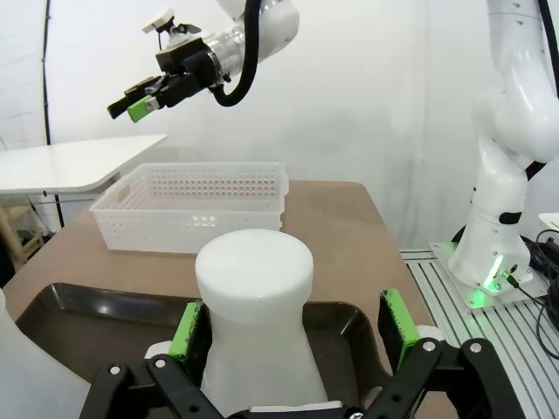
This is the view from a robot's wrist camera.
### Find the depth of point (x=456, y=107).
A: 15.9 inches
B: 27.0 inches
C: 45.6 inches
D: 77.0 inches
C

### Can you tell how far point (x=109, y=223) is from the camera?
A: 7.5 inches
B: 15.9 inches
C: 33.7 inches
B

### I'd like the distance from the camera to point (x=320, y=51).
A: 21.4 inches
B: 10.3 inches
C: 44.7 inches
C

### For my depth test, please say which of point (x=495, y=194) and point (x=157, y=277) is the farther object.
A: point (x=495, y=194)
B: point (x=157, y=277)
A

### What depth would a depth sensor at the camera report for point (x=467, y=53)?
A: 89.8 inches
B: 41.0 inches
B

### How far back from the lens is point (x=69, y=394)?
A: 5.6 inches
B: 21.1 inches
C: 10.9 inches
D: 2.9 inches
A

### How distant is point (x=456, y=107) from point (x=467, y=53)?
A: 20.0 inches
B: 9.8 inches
B

